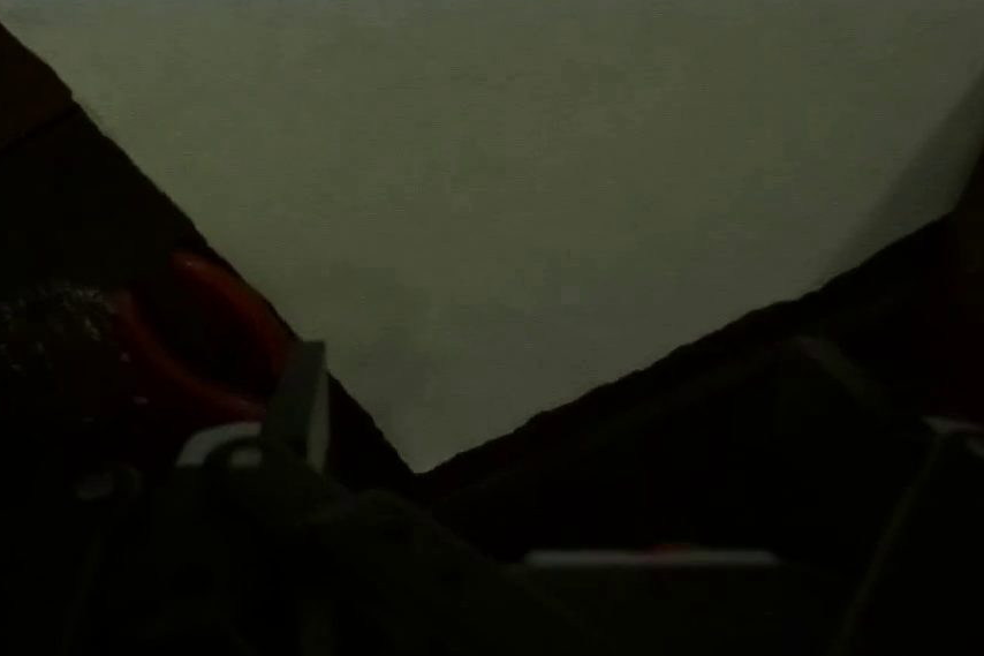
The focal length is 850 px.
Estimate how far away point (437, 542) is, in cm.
9.0
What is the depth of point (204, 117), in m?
0.292
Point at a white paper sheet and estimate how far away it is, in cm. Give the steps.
Position in the image: (540, 92)
Edge pixels: (131, 156), (974, 156)
Span in pixels = 974 - 131 = 843 px
True span ≈ 30.9 cm
Depth = focal length × true span / span in pixels = 850 × 30.9 / 843 = 31.2 cm
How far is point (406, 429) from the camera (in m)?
0.361
